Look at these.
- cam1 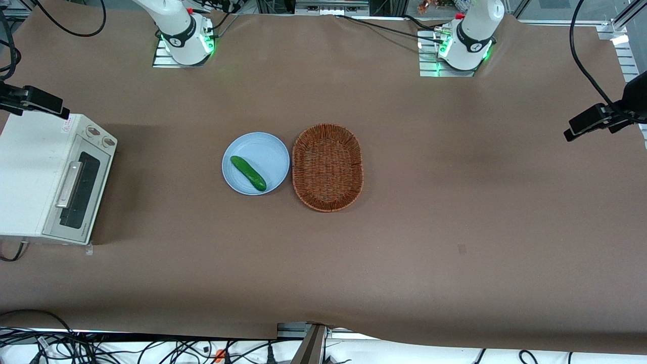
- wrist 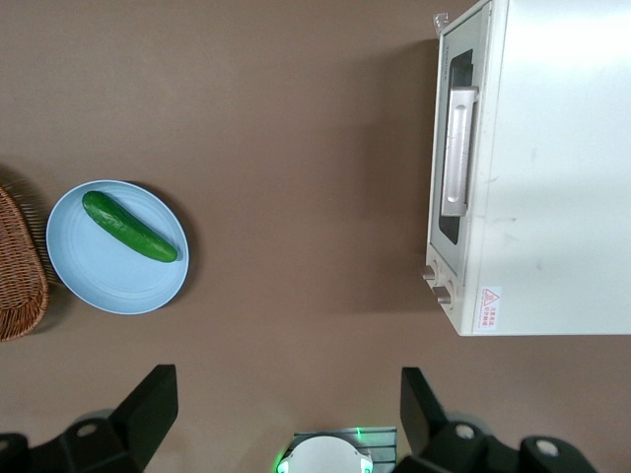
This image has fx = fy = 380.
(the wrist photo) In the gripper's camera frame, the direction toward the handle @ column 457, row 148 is up.
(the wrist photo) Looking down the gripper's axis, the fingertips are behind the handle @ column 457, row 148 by 10 inches.
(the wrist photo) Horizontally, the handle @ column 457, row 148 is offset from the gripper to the right.
